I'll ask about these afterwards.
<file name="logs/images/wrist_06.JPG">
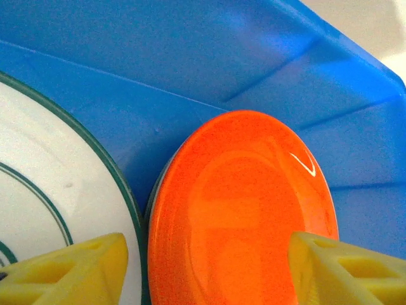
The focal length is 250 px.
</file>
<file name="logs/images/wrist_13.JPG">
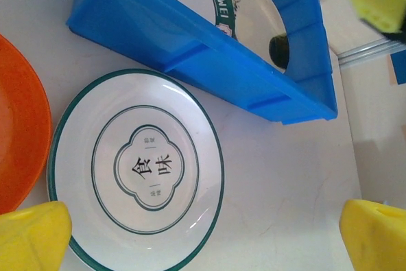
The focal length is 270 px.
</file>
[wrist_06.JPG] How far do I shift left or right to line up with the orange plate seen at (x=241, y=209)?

My estimate is 2.2 cm right.

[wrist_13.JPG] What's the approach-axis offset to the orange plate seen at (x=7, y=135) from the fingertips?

Estimated 8.0 cm.

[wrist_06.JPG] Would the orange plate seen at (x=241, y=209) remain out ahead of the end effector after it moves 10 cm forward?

No

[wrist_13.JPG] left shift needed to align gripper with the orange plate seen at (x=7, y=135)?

Yes

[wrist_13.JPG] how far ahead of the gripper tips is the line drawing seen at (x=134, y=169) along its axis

Around 12.3 cm forward.

